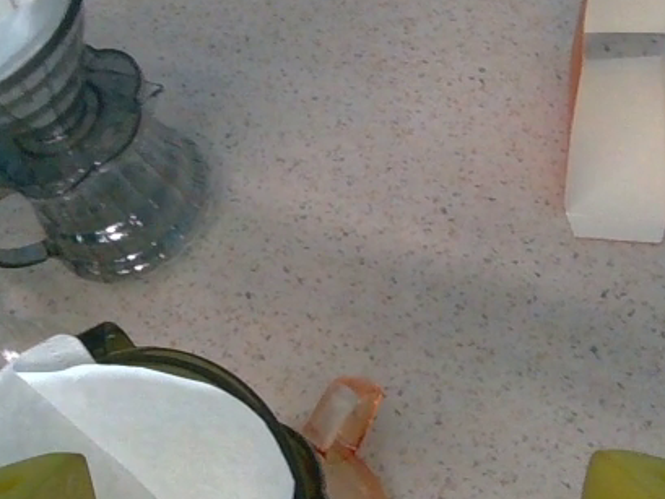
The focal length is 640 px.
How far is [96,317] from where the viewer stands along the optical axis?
15.15 inches

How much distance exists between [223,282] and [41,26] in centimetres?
17.8

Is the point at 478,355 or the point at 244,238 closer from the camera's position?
the point at 478,355

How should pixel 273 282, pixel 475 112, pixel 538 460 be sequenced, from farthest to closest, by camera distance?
pixel 475 112 > pixel 273 282 > pixel 538 460

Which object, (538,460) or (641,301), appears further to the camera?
(641,301)

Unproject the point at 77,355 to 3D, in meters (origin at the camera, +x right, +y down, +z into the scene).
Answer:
(-0.072, 0.030, 0.179)

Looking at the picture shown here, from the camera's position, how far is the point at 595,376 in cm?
31.8

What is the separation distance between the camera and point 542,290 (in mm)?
342

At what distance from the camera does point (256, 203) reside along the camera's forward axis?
0.399m

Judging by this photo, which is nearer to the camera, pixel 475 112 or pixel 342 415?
pixel 342 415

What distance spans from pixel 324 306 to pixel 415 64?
0.584 feet

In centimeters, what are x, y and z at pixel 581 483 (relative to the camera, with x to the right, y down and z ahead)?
(11.7, 11.0, 29.8)

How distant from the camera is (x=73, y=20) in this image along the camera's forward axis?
256 mm

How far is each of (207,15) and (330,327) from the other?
0.271m

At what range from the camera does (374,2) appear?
45.4 cm

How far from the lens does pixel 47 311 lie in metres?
0.393

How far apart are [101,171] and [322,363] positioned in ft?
0.505

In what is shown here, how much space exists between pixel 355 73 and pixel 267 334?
0.614ft

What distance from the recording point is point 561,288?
0.340 metres

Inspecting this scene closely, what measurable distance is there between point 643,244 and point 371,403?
6.91 inches

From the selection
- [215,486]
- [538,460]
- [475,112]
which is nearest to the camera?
[215,486]

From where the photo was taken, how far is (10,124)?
27.3 cm

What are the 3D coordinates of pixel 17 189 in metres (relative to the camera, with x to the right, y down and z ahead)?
(-0.165, -0.032, 0.330)
